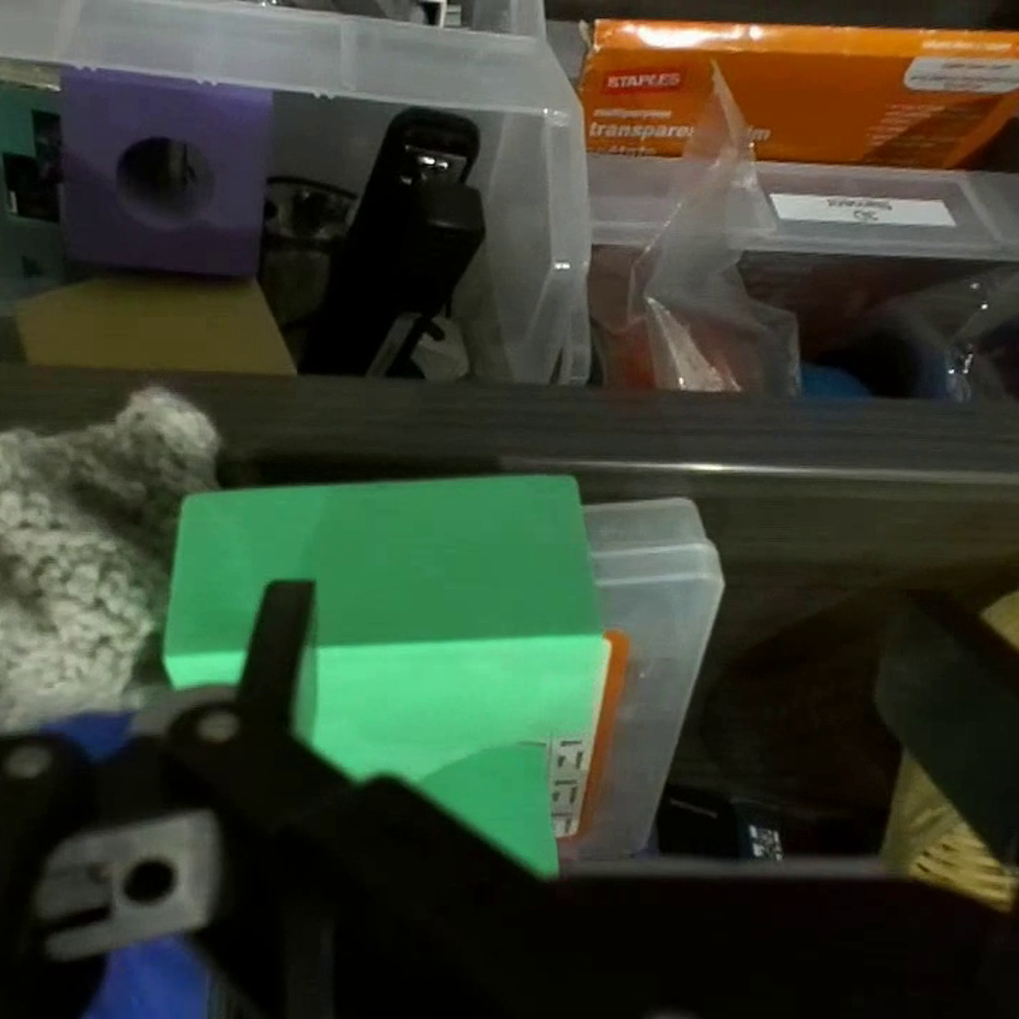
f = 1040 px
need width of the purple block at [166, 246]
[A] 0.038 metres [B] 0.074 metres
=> [B] 0.074 metres
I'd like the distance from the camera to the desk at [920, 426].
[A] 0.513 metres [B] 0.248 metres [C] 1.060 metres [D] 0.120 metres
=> [B] 0.248 metres
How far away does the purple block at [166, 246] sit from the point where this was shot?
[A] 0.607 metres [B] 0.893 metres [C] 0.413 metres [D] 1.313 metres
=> [C] 0.413 metres
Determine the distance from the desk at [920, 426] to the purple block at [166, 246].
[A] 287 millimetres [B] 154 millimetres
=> [A] 287 millimetres
